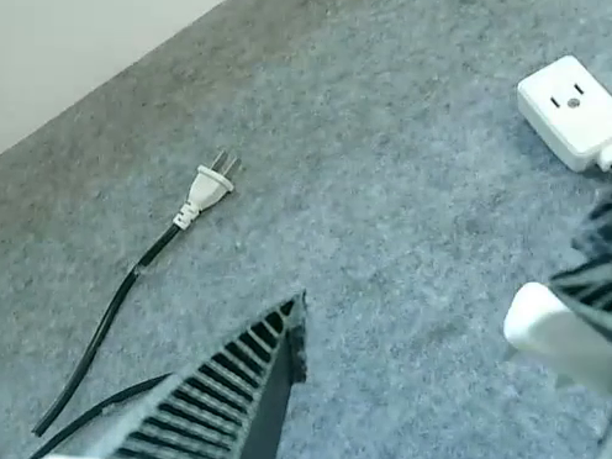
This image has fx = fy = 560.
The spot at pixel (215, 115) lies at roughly 40.8 cm from the camera.
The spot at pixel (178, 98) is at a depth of 43.9 cm.
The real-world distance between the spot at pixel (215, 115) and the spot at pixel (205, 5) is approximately 13.2 cm.
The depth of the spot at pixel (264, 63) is 41.4 cm.
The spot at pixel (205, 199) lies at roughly 35.5 cm from the camera.
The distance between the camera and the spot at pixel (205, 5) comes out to 48.1 cm.
